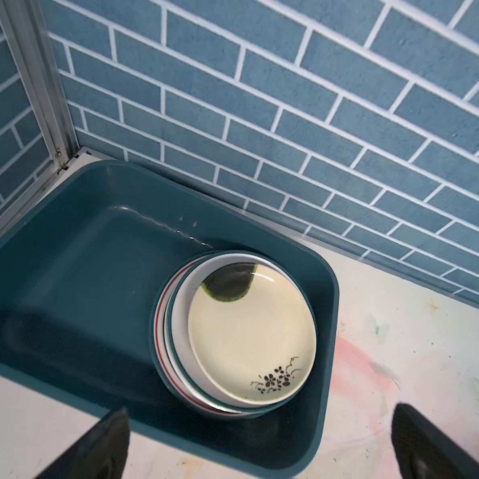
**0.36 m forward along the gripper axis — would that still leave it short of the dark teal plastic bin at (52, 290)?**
No.

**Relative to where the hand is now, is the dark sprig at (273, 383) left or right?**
Looks like right.

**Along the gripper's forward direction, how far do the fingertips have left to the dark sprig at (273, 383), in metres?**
Approximately 0.146 m.

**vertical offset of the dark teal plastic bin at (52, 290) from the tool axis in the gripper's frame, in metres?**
Move 0.081 m down.

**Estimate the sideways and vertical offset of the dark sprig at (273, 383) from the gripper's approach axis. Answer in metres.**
It's 0.018 m to the right and 0.156 m down.

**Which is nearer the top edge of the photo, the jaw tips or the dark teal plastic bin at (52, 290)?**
The dark teal plastic bin at (52, 290) is closer to the top edge than the jaw tips.

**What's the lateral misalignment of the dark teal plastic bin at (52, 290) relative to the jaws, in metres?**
Just about 0.239 m to the left.

